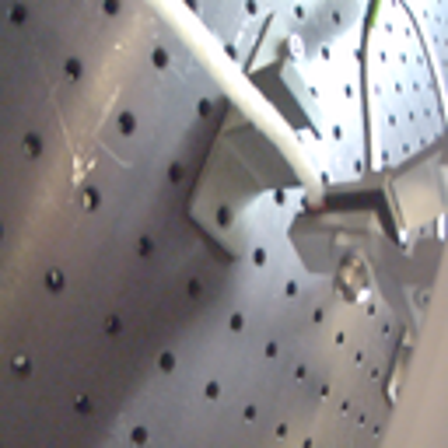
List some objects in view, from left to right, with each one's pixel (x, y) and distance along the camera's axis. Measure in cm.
grey metal bracket: [243, 162]; 15.3 cm
metal block: [278, 57]; 16.7 cm

